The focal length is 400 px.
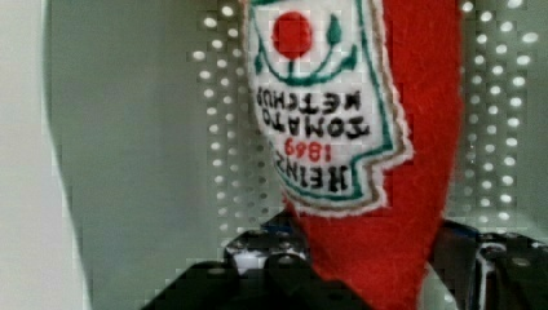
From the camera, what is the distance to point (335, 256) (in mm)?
137

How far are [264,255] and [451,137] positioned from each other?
68mm

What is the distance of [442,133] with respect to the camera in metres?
0.121

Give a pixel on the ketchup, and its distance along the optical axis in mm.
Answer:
(401,160), 122 mm

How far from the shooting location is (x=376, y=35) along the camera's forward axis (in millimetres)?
105

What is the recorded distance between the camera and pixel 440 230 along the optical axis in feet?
0.484

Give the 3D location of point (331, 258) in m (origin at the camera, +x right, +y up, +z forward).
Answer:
(0.018, -0.037, 0.137)

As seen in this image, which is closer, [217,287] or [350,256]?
[217,287]

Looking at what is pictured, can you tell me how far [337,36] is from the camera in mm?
106

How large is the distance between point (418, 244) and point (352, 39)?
0.074 meters

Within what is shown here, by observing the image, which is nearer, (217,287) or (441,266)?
(217,287)

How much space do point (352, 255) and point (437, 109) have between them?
2.19 inches

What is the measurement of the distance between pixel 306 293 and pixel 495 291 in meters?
0.062

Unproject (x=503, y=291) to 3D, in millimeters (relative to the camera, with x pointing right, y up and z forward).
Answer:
(59, -37, 106)

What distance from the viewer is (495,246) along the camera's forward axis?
0.406ft

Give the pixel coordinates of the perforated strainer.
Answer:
(213,129)

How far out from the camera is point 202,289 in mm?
96

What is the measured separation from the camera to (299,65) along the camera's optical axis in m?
0.111
